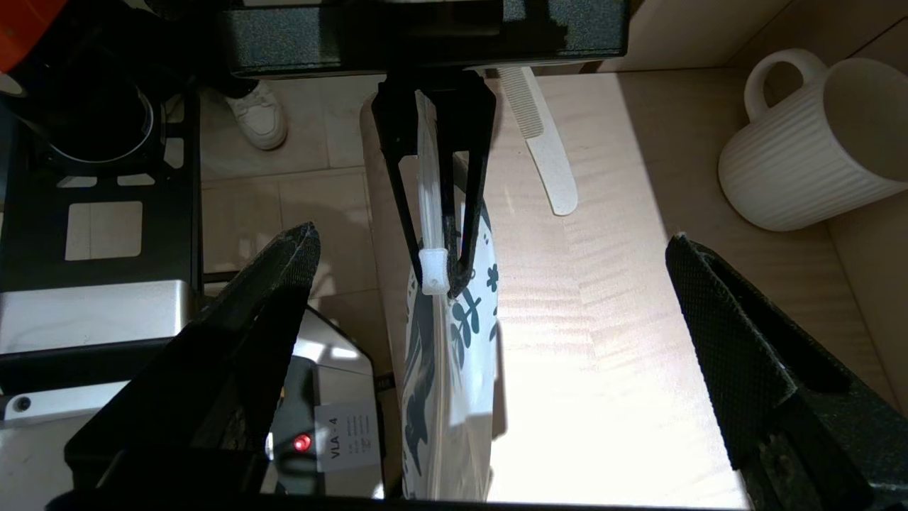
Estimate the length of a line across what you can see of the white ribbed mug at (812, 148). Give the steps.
True size ≈ 12.2 cm
Endpoints: (812, 52), (812, 224)
Size in the image = 224 - 52 = 172 px
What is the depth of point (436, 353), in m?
0.15
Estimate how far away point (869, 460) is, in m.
0.06
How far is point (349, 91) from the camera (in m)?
1.23
